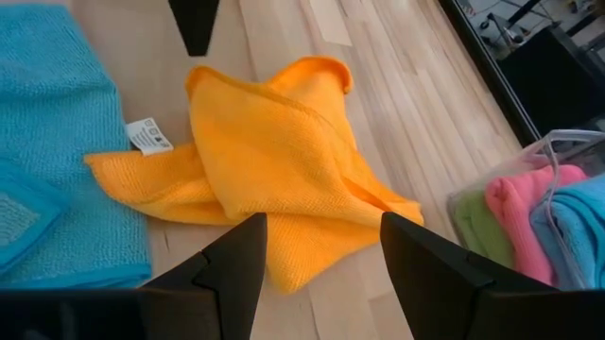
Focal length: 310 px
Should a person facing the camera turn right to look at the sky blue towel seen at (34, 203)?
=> yes
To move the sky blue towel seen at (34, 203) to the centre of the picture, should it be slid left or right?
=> right
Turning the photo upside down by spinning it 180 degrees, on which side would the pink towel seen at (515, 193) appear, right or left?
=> left
